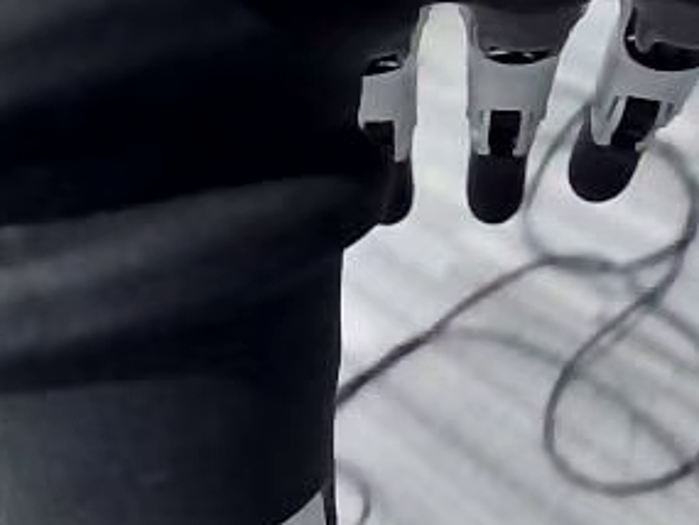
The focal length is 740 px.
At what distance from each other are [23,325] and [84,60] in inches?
0.68

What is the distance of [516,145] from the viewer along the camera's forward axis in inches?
7.69

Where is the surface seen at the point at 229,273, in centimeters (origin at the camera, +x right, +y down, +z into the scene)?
(-0.8, 0.1, 5.2)

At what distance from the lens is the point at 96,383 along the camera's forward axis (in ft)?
0.168

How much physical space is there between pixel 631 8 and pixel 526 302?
0.482 meters

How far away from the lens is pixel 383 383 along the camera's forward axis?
587mm

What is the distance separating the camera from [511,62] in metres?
0.157

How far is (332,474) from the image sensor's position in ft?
0.224

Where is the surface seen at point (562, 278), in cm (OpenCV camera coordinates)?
(17.6, 1.3, 60.6)

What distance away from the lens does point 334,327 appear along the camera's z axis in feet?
0.213

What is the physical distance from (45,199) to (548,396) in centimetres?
52.6

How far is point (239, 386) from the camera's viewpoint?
0.180 ft

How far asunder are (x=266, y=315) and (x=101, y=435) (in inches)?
0.58

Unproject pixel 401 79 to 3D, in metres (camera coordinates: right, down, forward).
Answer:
(0.010, -0.034, 0.146)

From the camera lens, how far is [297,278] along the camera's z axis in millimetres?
56

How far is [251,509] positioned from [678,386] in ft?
1.701

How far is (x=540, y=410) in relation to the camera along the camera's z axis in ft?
1.740
